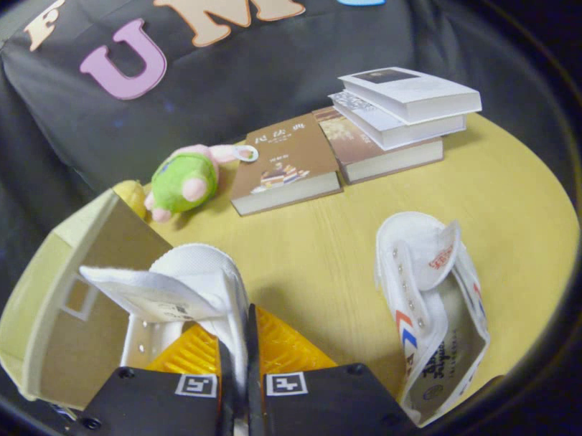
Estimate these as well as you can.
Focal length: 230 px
| Distance (the yellow table at pixel (324, 256), the cardboard storage box at pixel (65, 312)) | 10.3 inches. |
| line length the brown book at pixel (285, 165) to the spot at pixel (281, 276) | 7.9 inches. |
| distance from camera to the yellow table at pixel (324, 256) | 10.6 inches. |
| more distant of the cardboard storage box at pixel (65, 312) / the brown book at pixel (285, 165) | The brown book. |
| farthest of the spot at pixel (281, 276) and the spot at pixel (327, 113) | The spot at pixel (327, 113). |
| depth reading for the spot at pixel (80, 347) | 3.7 inches. |
| depth at the spot at pixel (169, 358) | 3.0 inches. |
